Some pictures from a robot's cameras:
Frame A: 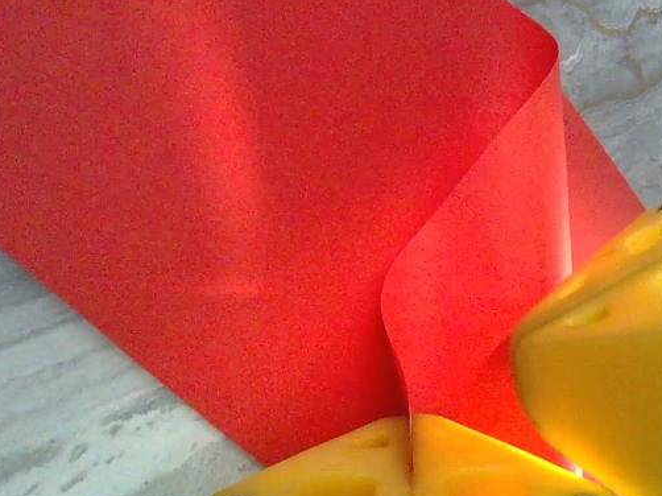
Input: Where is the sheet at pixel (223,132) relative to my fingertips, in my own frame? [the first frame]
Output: 3 cm left, 5 cm up, 2 cm forward
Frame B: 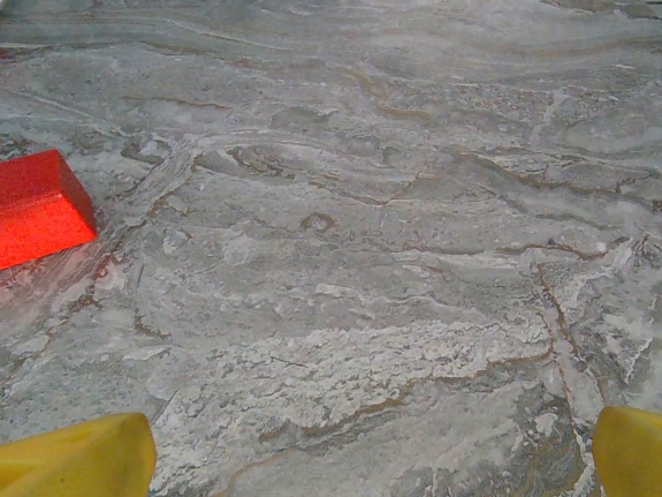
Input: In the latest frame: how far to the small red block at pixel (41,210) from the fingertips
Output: 16 cm
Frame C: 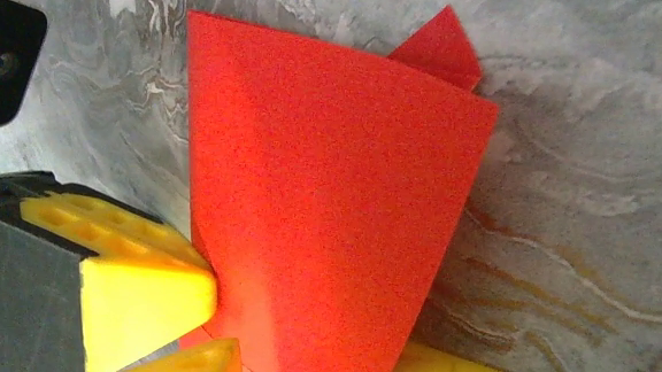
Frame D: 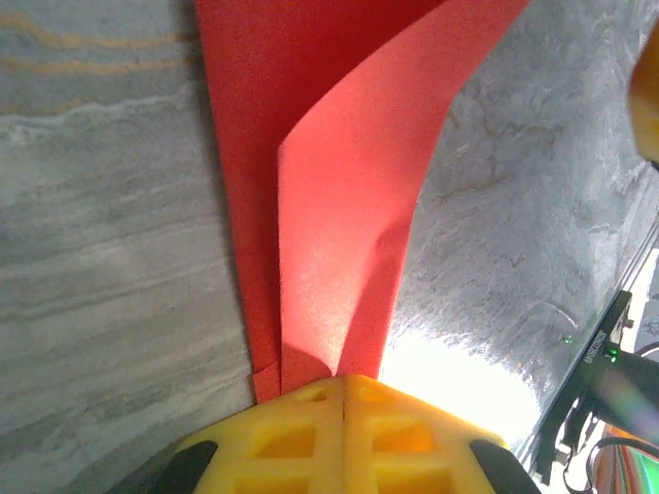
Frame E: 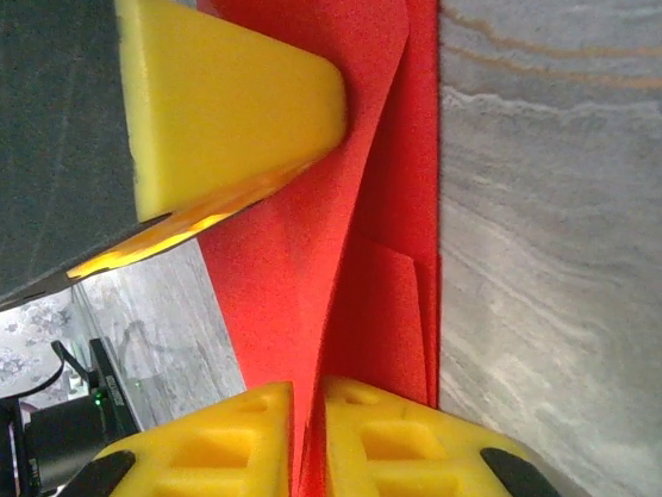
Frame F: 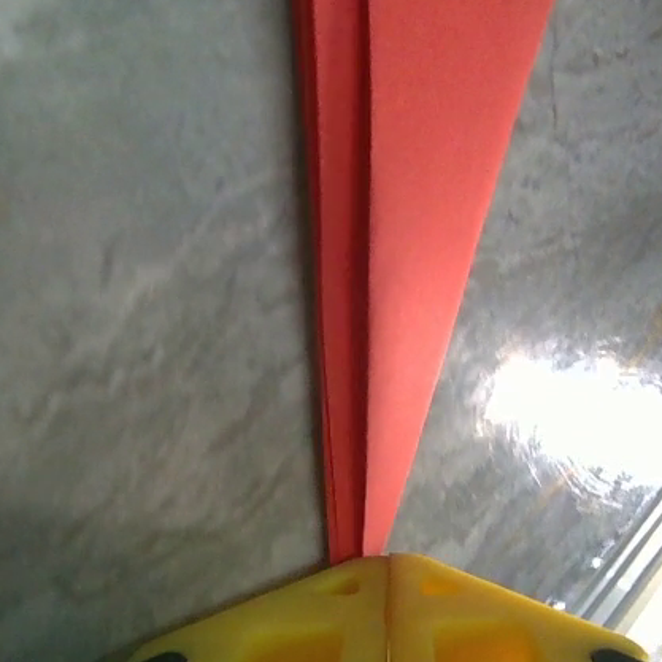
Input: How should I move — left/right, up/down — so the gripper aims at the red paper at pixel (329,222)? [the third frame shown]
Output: 1 cm right, 3 cm up
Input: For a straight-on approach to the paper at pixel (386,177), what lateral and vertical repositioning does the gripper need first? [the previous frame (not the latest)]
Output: 1 cm right, 4 cm up
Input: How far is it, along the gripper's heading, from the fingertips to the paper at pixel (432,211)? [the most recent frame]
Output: 1 cm
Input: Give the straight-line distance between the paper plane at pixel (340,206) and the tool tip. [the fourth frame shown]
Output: 5 cm
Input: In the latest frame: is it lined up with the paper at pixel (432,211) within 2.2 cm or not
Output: nope
